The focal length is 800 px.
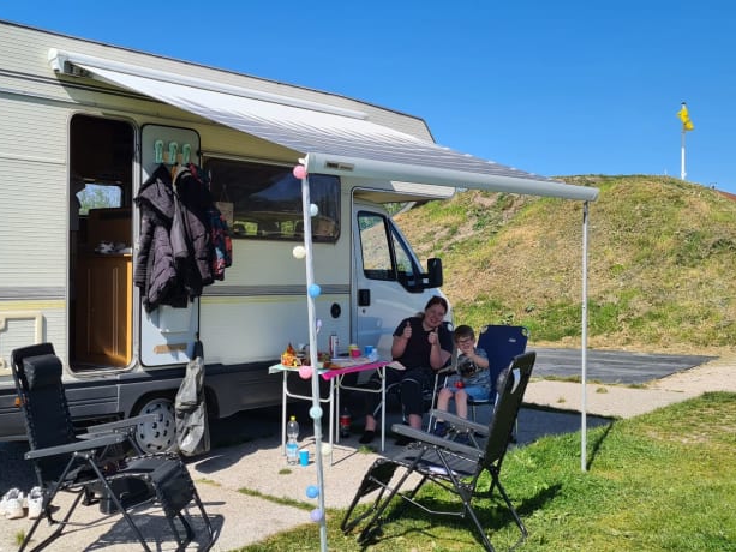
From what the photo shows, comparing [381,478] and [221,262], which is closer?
[381,478]

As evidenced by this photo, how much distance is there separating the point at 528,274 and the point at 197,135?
16.0 metres

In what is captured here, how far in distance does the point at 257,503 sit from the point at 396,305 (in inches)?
121

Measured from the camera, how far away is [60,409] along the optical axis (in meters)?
4.40

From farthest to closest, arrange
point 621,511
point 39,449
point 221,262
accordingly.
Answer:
point 221,262
point 621,511
point 39,449

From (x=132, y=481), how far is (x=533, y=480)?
265cm

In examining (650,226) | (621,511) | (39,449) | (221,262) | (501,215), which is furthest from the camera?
(501,215)

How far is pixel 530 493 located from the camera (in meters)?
5.15

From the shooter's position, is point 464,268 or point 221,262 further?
point 464,268

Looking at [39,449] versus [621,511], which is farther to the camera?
[621,511]

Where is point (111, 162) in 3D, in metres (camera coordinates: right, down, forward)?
(-2.15, -0.95, 6.61)

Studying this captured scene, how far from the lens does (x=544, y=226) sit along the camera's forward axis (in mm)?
23562

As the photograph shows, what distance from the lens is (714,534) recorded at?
14.5 feet

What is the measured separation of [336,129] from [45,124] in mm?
2096

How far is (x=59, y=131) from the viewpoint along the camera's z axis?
5228mm

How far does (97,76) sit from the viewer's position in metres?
5.25

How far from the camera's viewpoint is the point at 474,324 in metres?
18.6

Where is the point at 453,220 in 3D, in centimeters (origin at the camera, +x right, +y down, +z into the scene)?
(287, -188, 2696)

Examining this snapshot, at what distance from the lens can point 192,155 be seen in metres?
5.98

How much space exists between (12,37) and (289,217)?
2.55m

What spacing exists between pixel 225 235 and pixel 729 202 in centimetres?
2106

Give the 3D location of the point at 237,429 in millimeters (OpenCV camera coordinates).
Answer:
(-1210, 1416, 7333)

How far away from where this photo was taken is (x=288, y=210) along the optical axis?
22.0 feet
